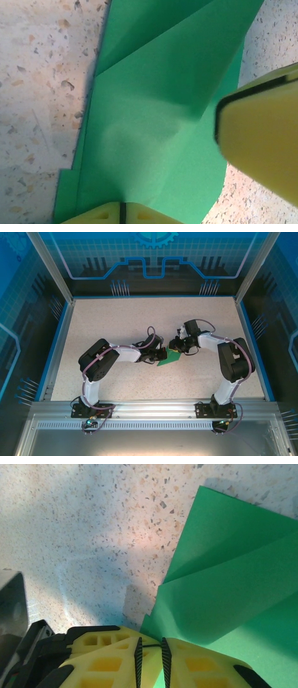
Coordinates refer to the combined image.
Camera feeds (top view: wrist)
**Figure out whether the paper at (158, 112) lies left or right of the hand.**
For the paper at (158, 112), it's right.

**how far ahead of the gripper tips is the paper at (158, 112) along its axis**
Still 17 mm.

